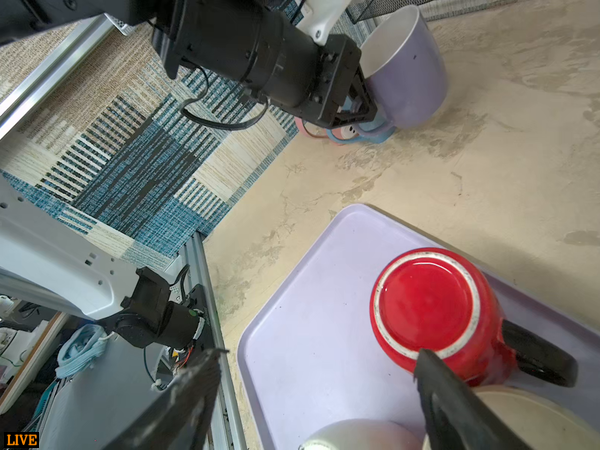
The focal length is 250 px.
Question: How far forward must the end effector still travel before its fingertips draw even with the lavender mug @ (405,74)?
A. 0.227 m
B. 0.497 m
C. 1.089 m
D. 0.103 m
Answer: A

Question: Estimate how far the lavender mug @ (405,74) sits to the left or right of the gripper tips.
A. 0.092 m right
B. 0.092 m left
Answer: A

